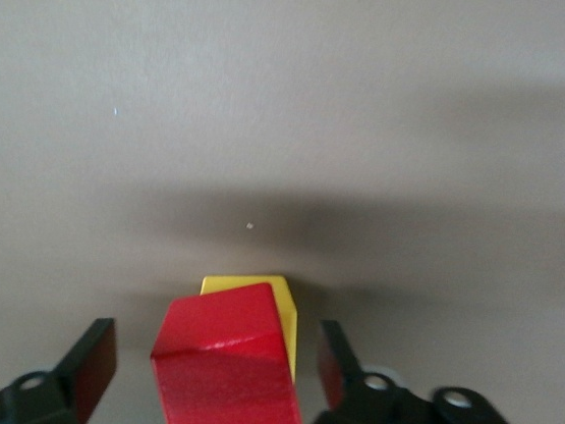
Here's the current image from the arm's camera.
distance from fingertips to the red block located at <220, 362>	1.4 cm
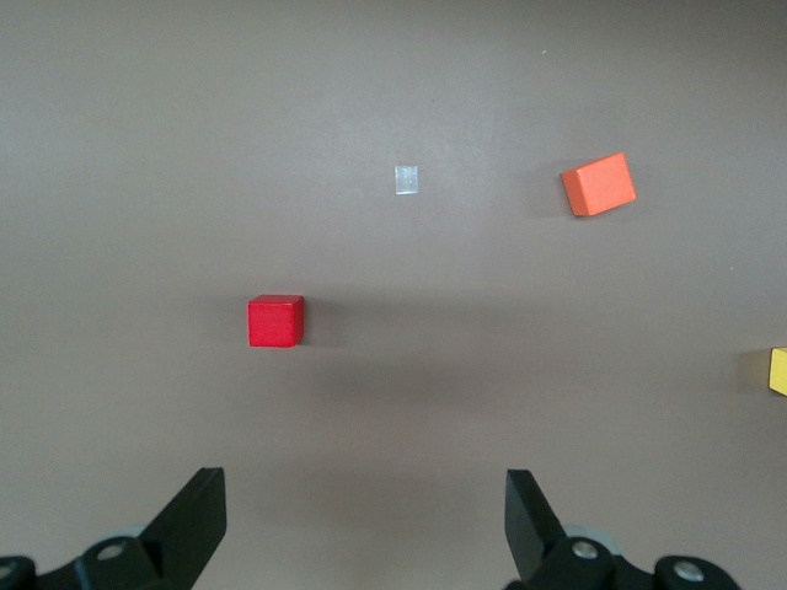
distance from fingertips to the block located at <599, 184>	41.2 cm
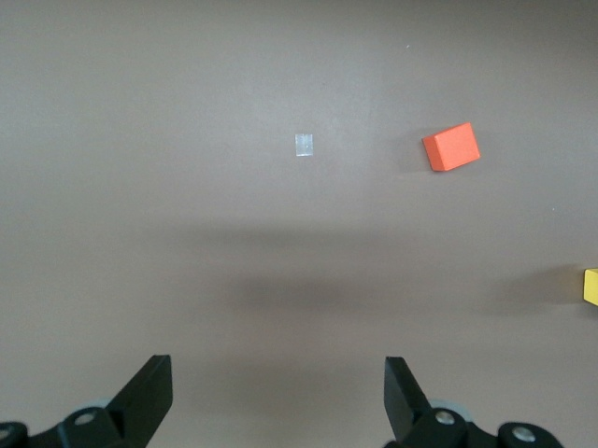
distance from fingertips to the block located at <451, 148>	40.2 cm
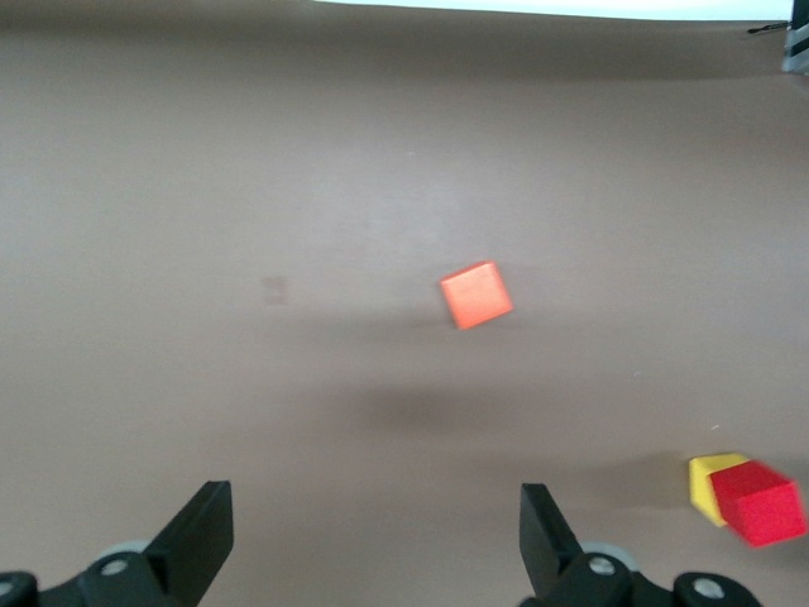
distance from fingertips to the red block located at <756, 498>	41.8 cm
